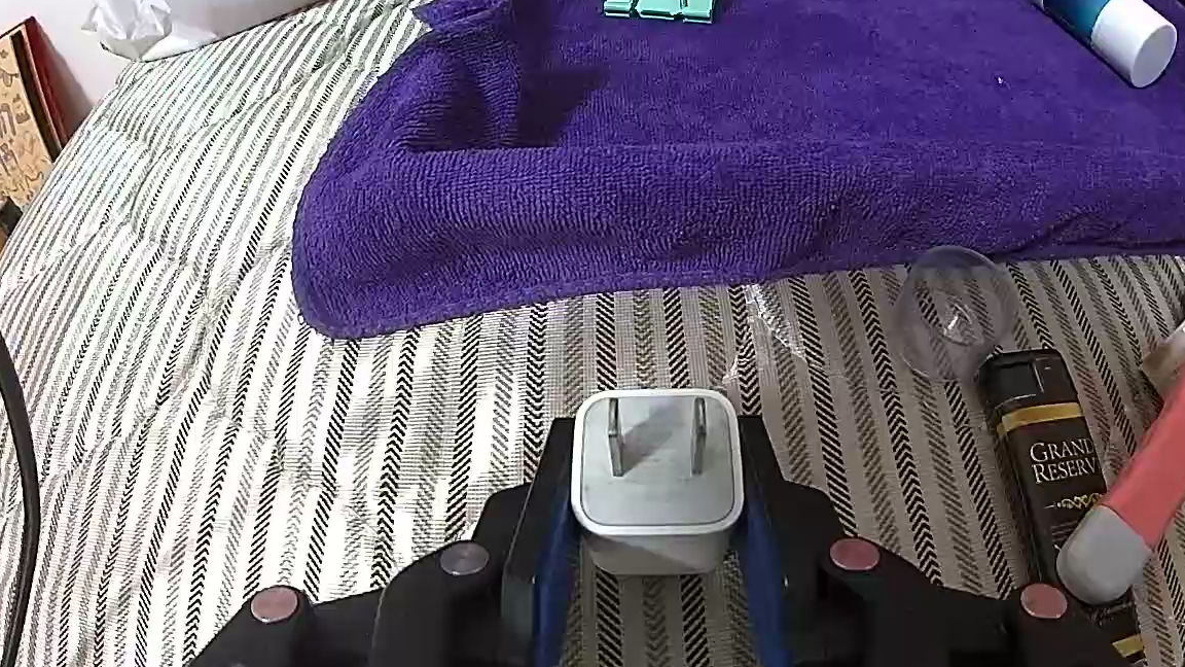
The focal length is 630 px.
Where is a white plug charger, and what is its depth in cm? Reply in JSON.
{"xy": [656, 490], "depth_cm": 9.3}
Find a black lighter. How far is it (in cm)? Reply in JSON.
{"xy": [1057, 459], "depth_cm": 11.0}
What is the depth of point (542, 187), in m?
0.125
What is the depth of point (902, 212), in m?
0.134
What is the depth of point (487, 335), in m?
0.145
